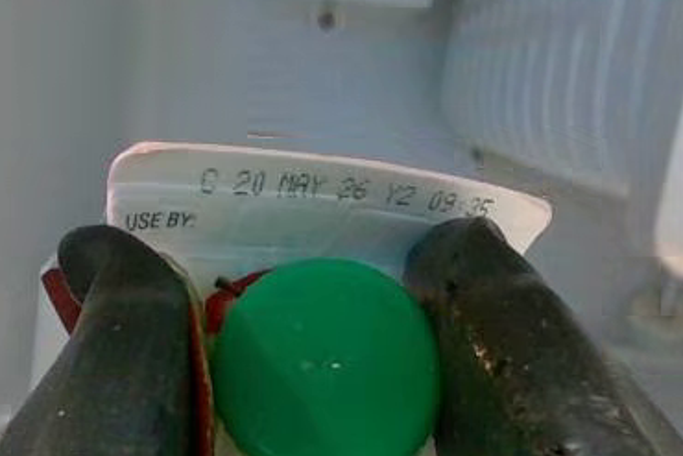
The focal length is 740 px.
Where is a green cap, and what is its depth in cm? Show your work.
Pixel: (327, 379)
Endpoints: (213, 380), (438, 380)
Span in pixels = 438 - 213 = 225 px
Real span: about 2.5 cm
Distance from the camera = focal length * real span / span in pixels = 740 * 2.5 / 225 = 8.2 cm
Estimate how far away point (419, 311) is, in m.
0.088
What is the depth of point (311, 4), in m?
0.360
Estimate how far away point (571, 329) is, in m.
0.072
